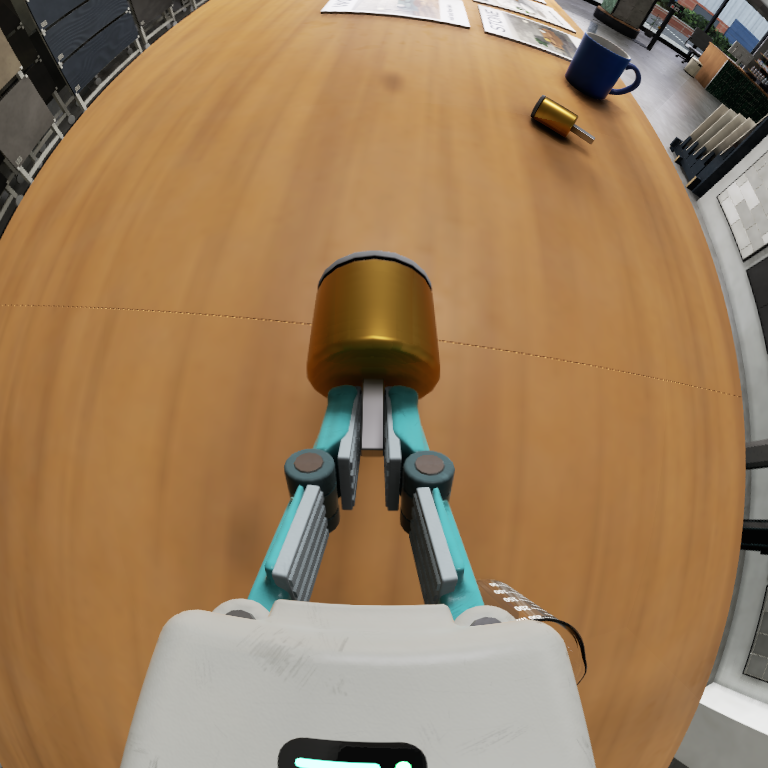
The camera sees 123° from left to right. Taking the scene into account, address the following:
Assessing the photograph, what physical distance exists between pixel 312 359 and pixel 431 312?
0.05 metres

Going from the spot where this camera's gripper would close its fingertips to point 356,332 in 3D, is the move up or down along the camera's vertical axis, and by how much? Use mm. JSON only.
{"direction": "up", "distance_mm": 36}

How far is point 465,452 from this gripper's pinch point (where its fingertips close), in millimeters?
112

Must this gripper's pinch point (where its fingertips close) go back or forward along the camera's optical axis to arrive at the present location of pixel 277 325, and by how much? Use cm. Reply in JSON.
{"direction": "forward", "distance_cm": 10.2}

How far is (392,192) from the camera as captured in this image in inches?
10.71

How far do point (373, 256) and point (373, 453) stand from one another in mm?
80

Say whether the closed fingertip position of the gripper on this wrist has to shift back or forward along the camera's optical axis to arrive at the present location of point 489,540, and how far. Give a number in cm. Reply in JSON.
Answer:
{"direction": "forward", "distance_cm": 8.0}

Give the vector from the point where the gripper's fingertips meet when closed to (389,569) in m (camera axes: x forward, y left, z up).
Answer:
(0.071, -0.008, -0.099)

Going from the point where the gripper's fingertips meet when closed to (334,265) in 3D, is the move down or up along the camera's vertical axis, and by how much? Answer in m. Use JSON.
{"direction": "up", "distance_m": 0.069}

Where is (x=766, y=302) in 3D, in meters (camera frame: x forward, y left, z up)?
(1.173, -2.196, 0.468)

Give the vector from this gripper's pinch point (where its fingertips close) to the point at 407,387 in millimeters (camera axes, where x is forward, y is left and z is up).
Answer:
(6, -14, 17)

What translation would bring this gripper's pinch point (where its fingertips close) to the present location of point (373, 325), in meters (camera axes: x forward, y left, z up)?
(-0.011, -0.001, 0.039)

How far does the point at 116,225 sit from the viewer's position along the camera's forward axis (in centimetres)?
24.7

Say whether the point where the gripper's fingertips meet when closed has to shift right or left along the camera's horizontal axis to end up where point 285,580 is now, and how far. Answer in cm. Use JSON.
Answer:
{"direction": "left", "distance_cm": 1.7}

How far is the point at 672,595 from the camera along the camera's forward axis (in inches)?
8.26

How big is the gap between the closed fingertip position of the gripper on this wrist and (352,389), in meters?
0.02

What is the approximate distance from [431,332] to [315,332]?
4.5cm

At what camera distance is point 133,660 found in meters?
0.17

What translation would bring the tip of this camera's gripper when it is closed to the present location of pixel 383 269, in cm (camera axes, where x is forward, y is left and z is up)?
(0.4, -0.4, 6.4)

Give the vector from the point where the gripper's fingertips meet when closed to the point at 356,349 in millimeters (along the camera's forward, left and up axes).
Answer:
(-11, 5, 30)
